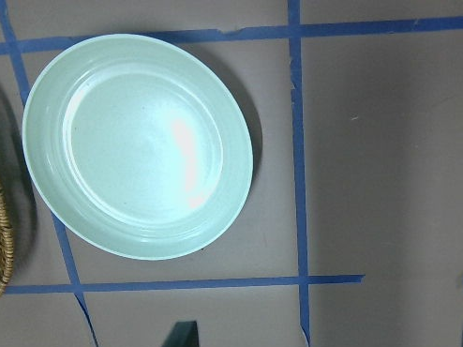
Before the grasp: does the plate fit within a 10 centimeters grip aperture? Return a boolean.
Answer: false
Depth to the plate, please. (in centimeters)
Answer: 38.9
